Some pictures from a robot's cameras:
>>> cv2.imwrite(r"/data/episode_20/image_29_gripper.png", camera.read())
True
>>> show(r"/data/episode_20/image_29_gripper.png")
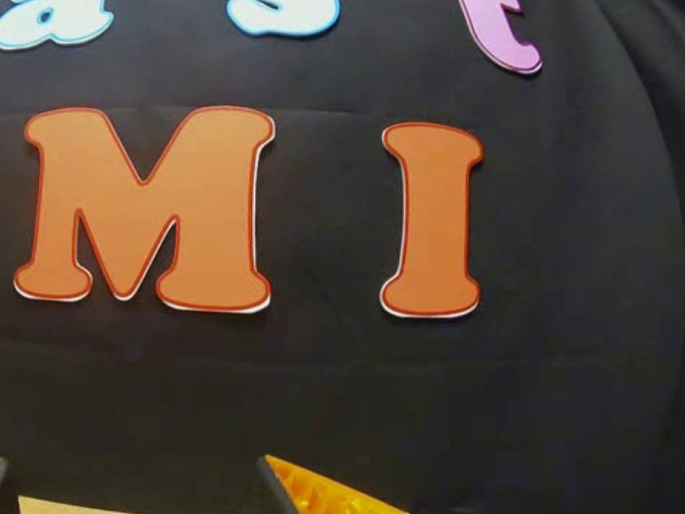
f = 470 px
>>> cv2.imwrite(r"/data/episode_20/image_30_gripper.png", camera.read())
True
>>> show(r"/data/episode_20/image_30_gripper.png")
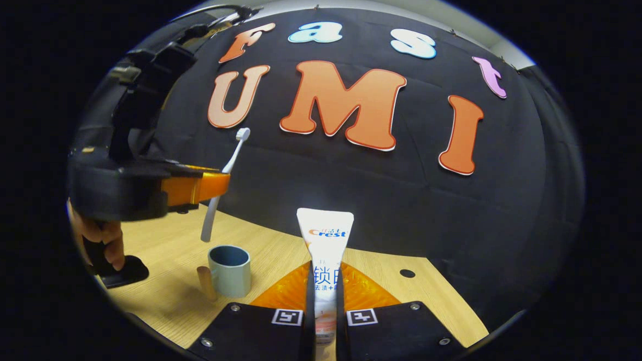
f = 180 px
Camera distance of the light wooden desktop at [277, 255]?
That's 0.390 meters.
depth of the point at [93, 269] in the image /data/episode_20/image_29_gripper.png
Roughly 0.501 meters.
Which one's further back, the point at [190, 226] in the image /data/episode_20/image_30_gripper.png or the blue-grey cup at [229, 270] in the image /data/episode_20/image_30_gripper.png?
the point at [190, 226] in the image /data/episode_20/image_30_gripper.png
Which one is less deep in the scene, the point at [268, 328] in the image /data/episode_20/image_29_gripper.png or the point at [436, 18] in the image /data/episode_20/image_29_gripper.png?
Closer: the point at [268, 328] in the image /data/episode_20/image_29_gripper.png
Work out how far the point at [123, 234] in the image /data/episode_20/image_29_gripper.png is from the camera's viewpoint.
Close to 0.508 meters.
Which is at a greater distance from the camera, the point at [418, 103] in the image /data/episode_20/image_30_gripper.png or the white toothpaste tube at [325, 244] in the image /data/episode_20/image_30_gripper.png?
Probably the point at [418, 103] in the image /data/episode_20/image_30_gripper.png.
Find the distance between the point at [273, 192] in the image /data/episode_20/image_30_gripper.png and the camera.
I'd say 0.534 meters.
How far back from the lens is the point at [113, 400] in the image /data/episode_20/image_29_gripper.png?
I'd estimate 0.503 meters.
